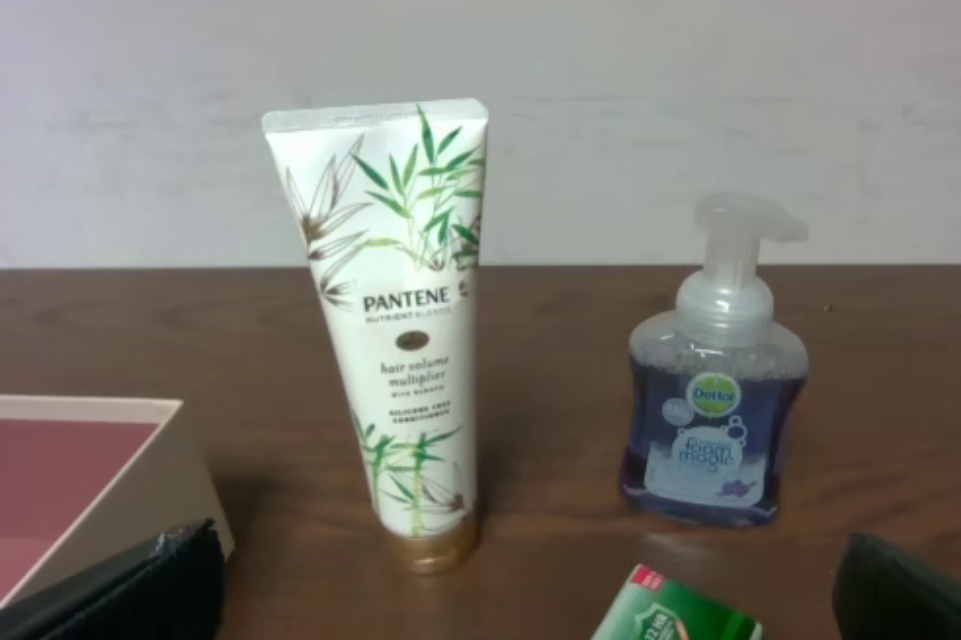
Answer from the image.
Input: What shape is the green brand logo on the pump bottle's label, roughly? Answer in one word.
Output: Round
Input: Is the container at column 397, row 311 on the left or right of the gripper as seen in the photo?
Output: Left, no doubt.
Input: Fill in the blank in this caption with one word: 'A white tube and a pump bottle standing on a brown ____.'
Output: Table
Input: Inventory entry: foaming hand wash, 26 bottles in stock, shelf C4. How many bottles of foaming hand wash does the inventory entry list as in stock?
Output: 26 bottles
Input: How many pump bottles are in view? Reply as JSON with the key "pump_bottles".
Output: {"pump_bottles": 1}
